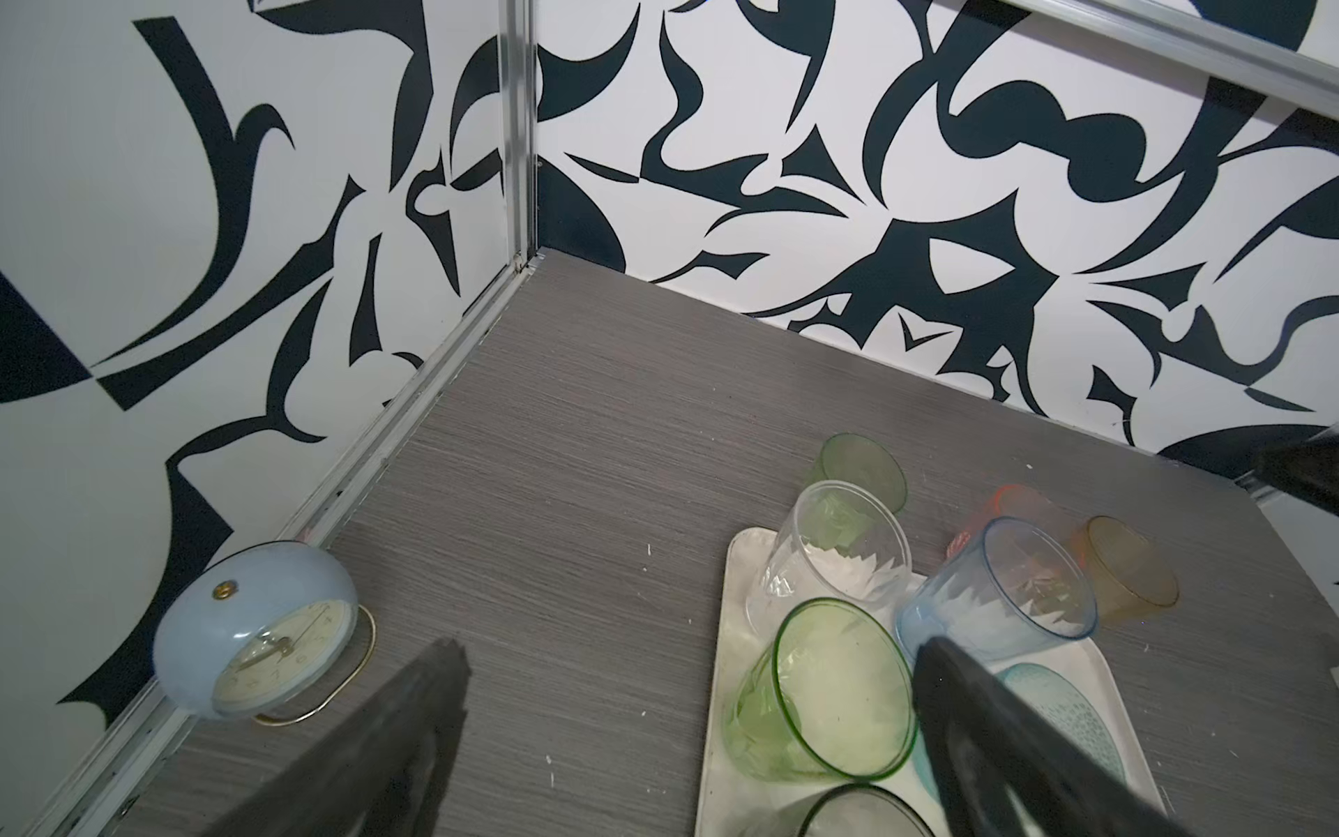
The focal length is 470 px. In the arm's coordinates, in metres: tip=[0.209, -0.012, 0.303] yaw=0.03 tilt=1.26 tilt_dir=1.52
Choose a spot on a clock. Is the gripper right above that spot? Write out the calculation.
Clock: pixel (258, 626)
Spot straight below the gripper: (574, 821)
Offset right in the picture ~ -0.185 m
Offset up in the picture ~ 0.065 m
Picture right, in the arm's axes = (cos(yaw), sin(yaw)) = (cos(0.03), sin(0.03)) = (1.000, 0.030)
Picture up, in the arm's axes = (-sin(yaw), cos(yaw)) = (-0.030, 1.000)
Move = offset right * picture right + offset up * picture up = -0.185 * (1.000, 0.030) + 0.065 * (-0.030, 1.000) = (-0.187, 0.059) m
Goal = tip + move = (0.209, -0.012) + (-0.187, 0.059) = (0.022, 0.047) m
Distance to move = sqrt((-0.187)**2 + 0.059**2) = 0.196 m
Lined up (within 0.02 m)? 0.196 >= 0.02, so no
